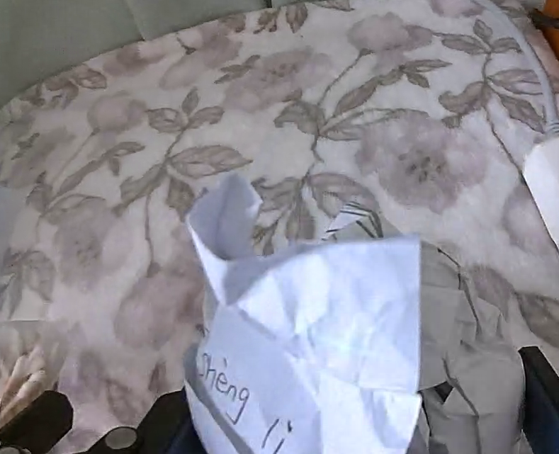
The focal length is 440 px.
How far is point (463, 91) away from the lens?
0.802 ft

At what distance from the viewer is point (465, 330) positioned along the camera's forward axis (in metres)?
0.090

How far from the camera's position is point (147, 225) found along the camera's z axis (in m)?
0.262

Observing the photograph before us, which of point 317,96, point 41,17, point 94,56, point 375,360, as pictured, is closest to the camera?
point 375,360

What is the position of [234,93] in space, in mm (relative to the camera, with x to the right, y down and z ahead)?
(-34, -93, 297)

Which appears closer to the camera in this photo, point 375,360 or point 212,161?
point 375,360

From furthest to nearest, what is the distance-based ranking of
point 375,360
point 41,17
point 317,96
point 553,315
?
point 41,17
point 317,96
point 553,315
point 375,360

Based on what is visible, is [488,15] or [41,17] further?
[41,17]

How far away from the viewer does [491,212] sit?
20.2 cm

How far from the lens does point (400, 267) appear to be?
2.81 inches

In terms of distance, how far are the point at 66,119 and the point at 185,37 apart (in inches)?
5.07

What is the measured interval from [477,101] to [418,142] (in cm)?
5.0

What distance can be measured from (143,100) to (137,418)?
234mm

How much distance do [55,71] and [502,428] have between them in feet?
1.487

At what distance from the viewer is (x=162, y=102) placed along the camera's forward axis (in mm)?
317

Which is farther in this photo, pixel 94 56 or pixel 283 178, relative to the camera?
pixel 94 56

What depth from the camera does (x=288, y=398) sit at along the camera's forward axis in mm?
73

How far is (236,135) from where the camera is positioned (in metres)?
0.276

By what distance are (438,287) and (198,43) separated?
31.2 cm

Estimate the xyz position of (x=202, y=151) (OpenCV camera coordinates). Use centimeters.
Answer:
(-5.1, -4.9, 27.8)

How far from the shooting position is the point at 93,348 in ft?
0.764

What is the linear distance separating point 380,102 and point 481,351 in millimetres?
200

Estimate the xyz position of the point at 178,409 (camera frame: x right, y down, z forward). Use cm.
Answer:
(-2.5, 4.1, 9.2)
